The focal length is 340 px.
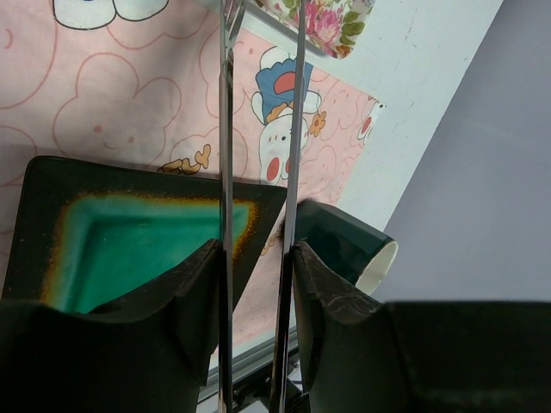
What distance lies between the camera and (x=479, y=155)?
2.085 feet

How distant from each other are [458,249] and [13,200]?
71.4 centimetres

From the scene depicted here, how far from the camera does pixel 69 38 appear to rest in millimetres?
161

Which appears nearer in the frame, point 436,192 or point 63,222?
point 63,222

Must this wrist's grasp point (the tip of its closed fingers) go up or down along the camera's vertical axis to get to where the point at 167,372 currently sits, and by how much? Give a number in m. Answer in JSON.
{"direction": "down", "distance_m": 0.018}

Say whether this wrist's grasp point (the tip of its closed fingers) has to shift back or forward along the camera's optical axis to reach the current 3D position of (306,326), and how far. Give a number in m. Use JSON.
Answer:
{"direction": "back", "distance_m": 0.058}

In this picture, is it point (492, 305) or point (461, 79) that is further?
point (461, 79)

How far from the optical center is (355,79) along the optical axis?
352 mm

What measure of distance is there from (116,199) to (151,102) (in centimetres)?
6.3

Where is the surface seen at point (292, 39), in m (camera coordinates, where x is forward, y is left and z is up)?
(0.261, -0.018, 0.133)

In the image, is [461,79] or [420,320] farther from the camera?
[461,79]

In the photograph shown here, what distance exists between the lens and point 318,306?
0.247ft

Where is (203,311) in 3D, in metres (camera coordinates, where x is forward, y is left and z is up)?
(0.108, 0.021, -0.032)

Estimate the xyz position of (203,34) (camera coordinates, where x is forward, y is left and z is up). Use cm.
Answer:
(20.8, 4.0, 10.8)

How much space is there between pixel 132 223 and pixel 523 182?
0.663m

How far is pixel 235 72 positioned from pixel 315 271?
182mm

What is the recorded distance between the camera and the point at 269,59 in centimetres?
25.4

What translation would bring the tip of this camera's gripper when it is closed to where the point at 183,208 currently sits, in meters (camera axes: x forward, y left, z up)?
(0.100, 0.057, 0.018)

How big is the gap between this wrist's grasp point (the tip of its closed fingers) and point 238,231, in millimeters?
163

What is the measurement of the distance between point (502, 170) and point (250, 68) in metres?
0.578

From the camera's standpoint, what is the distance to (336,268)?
33.5 cm

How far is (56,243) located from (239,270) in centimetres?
17.6

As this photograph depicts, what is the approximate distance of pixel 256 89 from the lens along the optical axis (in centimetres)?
26.0

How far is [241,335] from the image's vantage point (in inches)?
17.91

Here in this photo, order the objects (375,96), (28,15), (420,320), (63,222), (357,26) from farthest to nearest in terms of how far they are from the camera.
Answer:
(375,96) → (357,26) → (63,222) → (28,15) → (420,320)

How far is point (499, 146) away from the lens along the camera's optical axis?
0.615m

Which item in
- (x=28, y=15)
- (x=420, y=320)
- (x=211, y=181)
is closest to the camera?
(x=420, y=320)
